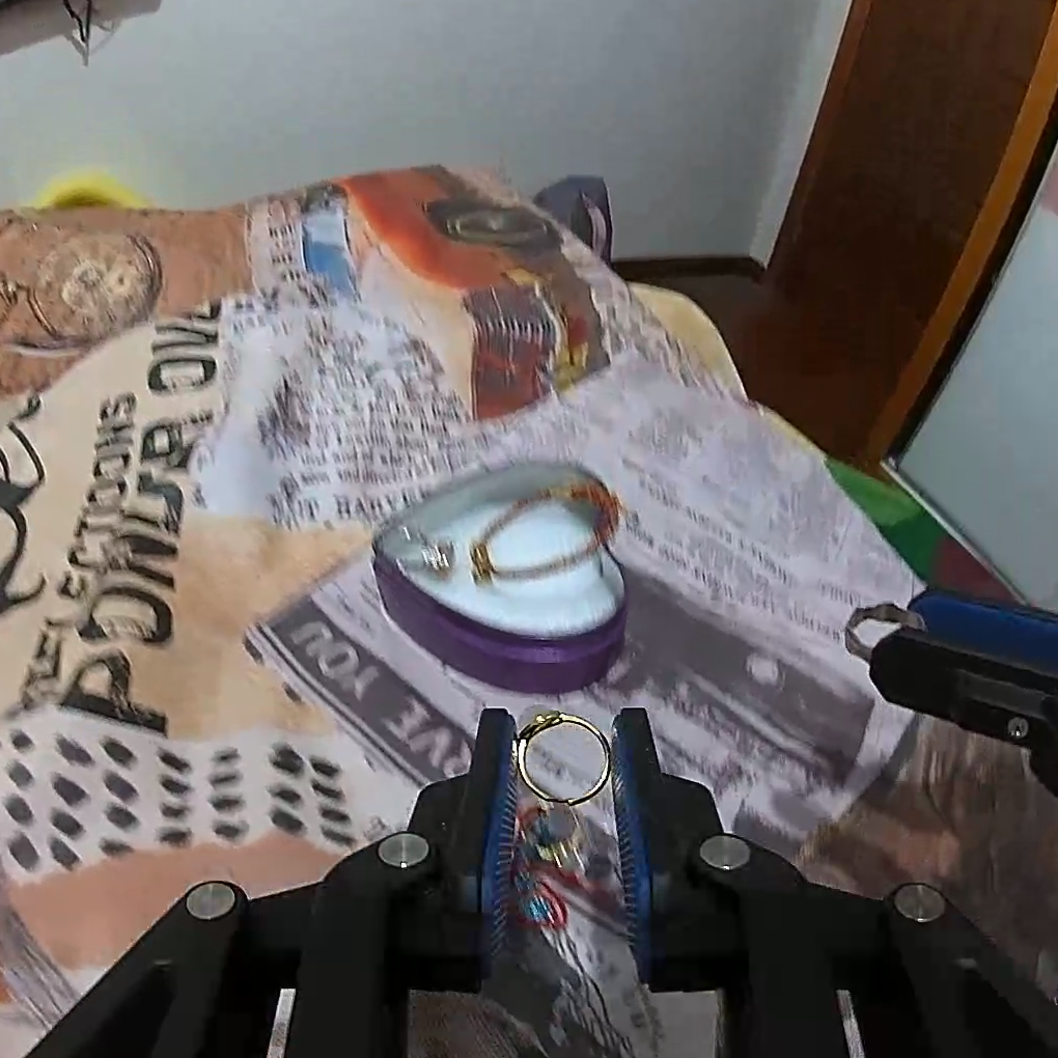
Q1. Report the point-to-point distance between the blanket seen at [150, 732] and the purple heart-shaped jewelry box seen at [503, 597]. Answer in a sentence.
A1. The distance separating the blanket seen at [150, 732] and the purple heart-shaped jewelry box seen at [503, 597] is roughly 0.134 metres.

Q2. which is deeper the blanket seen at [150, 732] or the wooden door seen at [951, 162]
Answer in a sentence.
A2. Checking the blanket seen at [150, 732] against the wooden door seen at [951, 162], the farther from the camera turns out to be the wooden door.

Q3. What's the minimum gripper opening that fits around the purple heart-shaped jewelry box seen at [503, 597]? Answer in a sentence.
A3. The purple heart-shaped jewelry box seen at [503, 597] is approximately 0.093 metres in width.

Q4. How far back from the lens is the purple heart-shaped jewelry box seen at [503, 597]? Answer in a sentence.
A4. The purple heart-shaped jewelry box seen at [503, 597] sits 0.227 metres from the camera.

